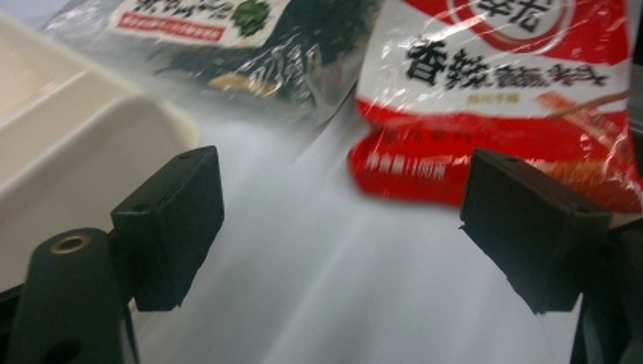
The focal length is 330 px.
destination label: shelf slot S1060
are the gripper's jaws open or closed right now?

they're open

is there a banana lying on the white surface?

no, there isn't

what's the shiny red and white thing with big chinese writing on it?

it's a packaged food packet.

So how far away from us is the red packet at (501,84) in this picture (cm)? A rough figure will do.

19 cm

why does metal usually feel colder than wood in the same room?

metal conducts heat away from your skin faster than wood does.

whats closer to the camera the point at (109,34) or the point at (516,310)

The point at (516,310)

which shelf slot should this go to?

slot S1060

